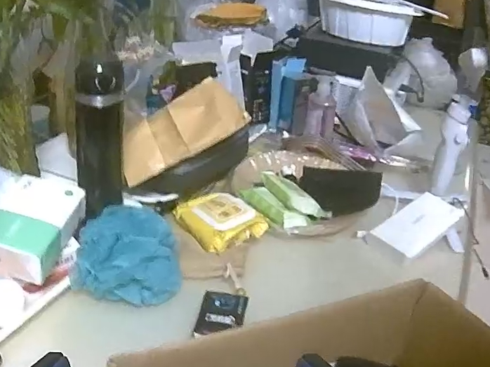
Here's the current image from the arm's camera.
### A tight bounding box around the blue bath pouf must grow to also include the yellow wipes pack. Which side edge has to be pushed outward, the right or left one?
right

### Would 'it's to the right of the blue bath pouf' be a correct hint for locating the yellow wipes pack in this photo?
yes

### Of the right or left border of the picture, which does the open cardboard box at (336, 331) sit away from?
left

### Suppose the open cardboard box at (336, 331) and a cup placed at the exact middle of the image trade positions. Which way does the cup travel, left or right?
right

